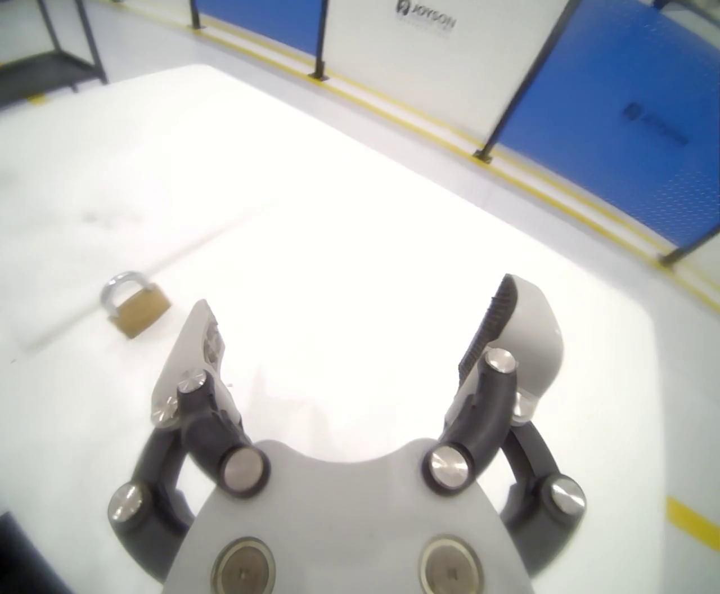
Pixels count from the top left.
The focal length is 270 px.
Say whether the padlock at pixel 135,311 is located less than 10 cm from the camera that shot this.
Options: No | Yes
No
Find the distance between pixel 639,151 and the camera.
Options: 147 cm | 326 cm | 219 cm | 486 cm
147 cm
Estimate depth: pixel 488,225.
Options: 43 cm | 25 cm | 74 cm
43 cm
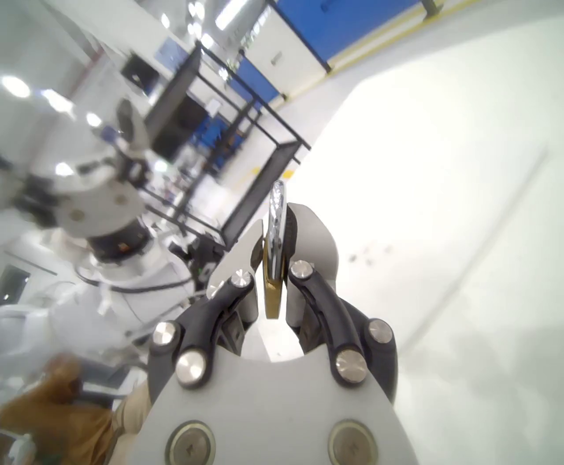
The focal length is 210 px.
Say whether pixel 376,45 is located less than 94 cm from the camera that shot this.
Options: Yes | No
No
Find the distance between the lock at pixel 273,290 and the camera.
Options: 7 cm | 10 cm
10 cm
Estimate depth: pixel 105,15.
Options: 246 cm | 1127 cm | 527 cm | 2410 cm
246 cm
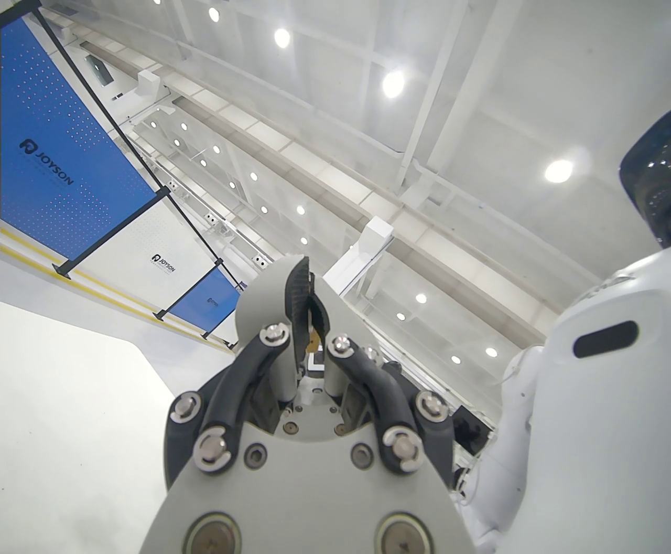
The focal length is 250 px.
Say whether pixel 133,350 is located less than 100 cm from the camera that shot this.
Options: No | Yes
Yes
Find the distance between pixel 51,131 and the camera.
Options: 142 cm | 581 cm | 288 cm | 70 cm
142 cm
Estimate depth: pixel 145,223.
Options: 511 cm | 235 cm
235 cm
